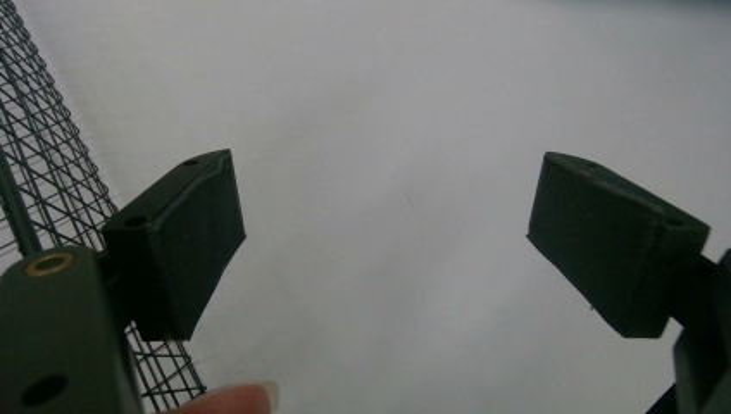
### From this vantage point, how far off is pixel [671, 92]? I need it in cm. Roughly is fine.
22 cm

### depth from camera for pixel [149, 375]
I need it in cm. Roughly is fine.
14 cm

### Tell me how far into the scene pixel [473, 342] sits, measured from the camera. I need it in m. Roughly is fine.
0.16 m

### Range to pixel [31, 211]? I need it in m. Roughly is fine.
0.16 m

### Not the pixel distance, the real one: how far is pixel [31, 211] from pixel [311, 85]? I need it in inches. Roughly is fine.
6 in

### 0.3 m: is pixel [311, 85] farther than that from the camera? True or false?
false

